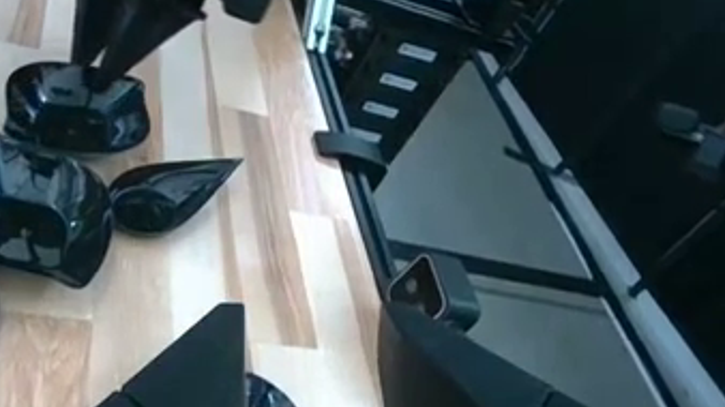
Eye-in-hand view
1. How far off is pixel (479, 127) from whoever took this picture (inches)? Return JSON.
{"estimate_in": 105.6}
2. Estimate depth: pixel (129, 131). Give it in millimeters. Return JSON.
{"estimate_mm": 419}
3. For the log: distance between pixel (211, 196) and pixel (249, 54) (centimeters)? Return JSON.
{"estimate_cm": 21.0}
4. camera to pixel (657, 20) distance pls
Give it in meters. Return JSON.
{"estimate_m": 2.398}
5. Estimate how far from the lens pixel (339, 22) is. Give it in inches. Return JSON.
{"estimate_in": 30.0}
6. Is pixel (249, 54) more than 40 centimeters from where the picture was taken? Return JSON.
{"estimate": true}
